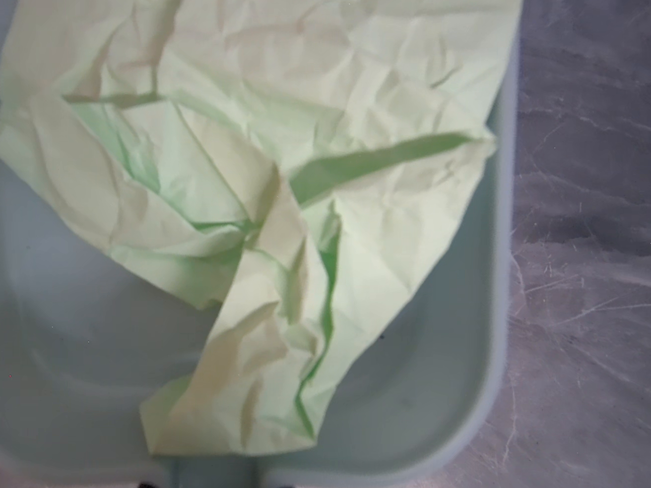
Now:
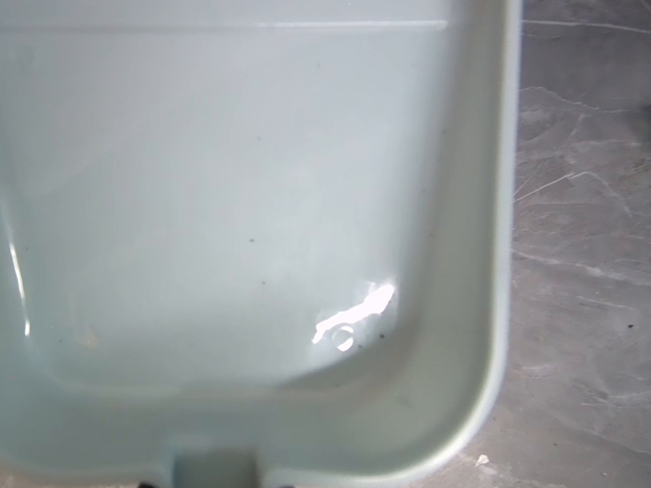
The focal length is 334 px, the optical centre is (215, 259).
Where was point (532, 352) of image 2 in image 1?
[574, 451]
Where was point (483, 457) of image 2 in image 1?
out of view
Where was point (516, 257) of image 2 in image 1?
[588, 360]
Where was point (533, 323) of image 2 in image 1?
[584, 426]
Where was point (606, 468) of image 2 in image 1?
out of view
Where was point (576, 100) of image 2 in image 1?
out of view
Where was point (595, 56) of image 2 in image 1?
out of view
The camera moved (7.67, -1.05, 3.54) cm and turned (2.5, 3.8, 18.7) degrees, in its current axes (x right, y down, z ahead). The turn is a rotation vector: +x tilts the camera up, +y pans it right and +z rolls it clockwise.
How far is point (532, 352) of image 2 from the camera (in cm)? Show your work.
In image 1: (574, 451)
Lens distortion: small, but non-square pixels can throw off triangulation
Estimated depth ≈ 32.3 cm
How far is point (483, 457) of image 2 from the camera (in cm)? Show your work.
In image 1: out of view, so can't triangulate
Estimated depth ≈ 30.6 cm
